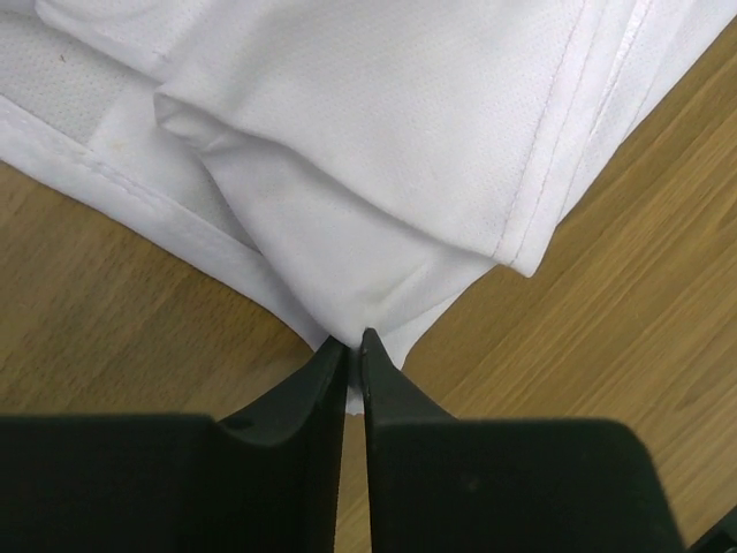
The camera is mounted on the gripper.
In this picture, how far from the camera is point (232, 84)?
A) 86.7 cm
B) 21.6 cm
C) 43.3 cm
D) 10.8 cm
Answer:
D
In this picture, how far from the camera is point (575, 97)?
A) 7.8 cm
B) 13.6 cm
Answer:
B
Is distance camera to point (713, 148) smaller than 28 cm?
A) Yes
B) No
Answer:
A
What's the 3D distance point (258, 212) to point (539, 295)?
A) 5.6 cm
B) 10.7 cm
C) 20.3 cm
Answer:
B
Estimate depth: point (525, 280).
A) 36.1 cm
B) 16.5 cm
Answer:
B
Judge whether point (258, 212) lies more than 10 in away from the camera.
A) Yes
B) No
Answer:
B
